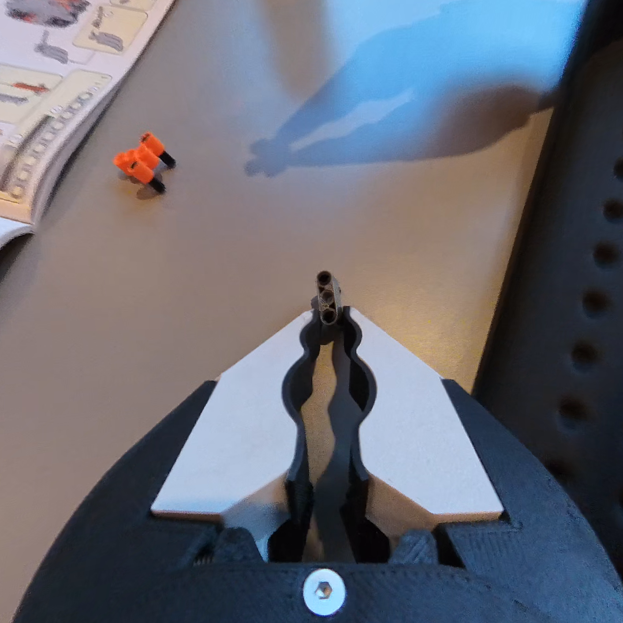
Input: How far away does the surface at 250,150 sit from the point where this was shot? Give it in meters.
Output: 0.196
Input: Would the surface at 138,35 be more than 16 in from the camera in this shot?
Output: no
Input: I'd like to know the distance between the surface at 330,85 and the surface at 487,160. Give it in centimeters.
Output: 9.5
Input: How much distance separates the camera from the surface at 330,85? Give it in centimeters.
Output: 20.9
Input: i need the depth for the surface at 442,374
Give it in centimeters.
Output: 14.2
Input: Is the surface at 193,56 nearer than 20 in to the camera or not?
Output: yes
